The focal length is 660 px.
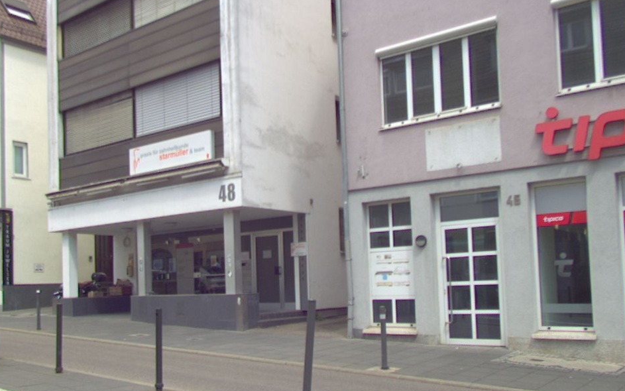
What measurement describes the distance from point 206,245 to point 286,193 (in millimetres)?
9074

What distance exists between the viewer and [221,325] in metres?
15.5

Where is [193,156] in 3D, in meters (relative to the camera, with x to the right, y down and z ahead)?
(-2.98, -0.94, 16.35)

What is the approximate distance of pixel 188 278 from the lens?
65.9 ft

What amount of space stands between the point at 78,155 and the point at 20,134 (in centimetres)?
480

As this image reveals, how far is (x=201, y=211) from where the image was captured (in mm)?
16107

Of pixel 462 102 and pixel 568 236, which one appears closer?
pixel 568 236

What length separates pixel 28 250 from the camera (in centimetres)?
2217

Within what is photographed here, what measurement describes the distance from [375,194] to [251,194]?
3.48 metres

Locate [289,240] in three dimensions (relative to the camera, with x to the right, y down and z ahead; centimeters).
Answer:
(-67, 120, 1817)

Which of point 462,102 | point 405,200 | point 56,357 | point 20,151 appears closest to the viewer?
point 56,357

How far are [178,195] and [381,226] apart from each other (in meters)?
5.53

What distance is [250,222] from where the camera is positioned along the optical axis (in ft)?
62.3

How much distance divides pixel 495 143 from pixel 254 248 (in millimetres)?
8414

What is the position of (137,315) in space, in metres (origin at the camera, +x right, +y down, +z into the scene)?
(-4.69, 3.12, 17.16)

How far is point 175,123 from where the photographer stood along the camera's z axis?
1724 centimetres

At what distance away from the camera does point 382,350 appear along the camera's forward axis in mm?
11716

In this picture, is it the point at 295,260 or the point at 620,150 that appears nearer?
the point at 620,150

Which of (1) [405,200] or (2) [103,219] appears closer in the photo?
(1) [405,200]

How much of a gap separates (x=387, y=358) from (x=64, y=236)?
490 inches

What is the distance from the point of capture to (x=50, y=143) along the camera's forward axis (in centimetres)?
2347

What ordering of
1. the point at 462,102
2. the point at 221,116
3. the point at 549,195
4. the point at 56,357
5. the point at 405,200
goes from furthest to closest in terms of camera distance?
the point at 221,116 > the point at 462,102 > the point at 405,200 > the point at 549,195 > the point at 56,357

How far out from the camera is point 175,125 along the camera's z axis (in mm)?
17324
